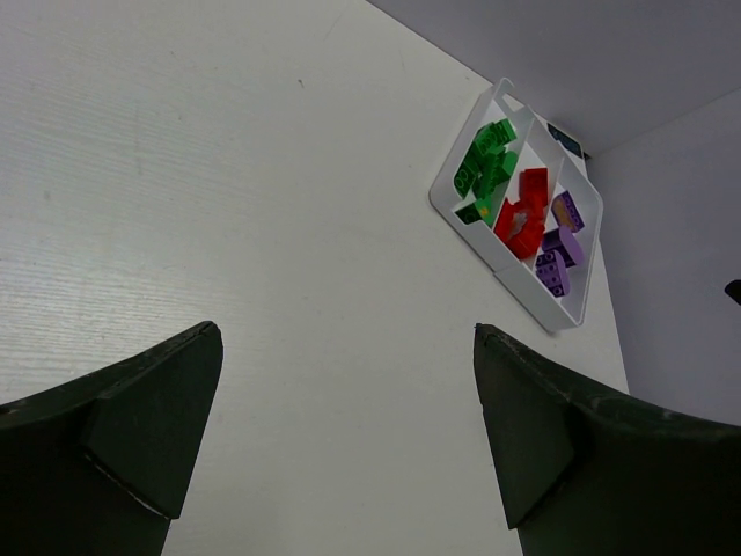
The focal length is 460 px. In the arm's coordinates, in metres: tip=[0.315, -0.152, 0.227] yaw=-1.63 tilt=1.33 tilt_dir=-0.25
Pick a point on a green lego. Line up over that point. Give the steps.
Green lego: pixel (467, 176)
Spot straight below the gripper: (159, 399)
Error right in the picture ≈ 0.298 m
Error up in the picture ≈ 0.284 m
Picture right, in the arm's axes = (cos(yaw), sin(yaw)) = (cos(-1.63), sin(-1.63)) = (-0.059, -0.998)
Picture up, in the arm's axes = (-sin(yaw), cos(yaw)) = (0.998, -0.059)
Move = error right × picture right + error up × picture up = 0.298 × (-0.059, -0.998) + 0.284 × (0.998, -0.059) = (0.266, -0.314) m
Target = tip + move = (0.315, -0.152) + (0.266, -0.314) = (0.581, -0.466) m
Length of the move = √(0.266² + (-0.314)²) = 0.412 m
Lined up to begin with (within 0.02 m)? 0.412 ≥ 0.02, so no
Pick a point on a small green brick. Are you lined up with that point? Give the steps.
Small green brick: pixel (469, 214)
Spot straight below the gripper: (159, 399)
Error right in the picture ≈ 0.299 m
Error up in the picture ≈ 0.233 m
Picture right, in the arm's axes = (cos(yaw), sin(yaw)) = (cos(-1.63), sin(-1.63)) = (-0.059, -0.998)
Picture up, in the arm's axes = (-sin(yaw), cos(yaw)) = (0.998, -0.059)
Move = error right × picture right + error up × picture up = 0.299 × (-0.059, -0.998) + 0.233 × (0.998, -0.059) = (0.215, -0.312) m
Target = tip + move = (0.315, -0.152) + (0.215, -0.312) = (0.530, -0.464) m
Length of the move = √(0.215² + (-0.312)²) = 0.379 m
Lined up (within 0.02 m)? 0.379 ≥ 0.02, so no
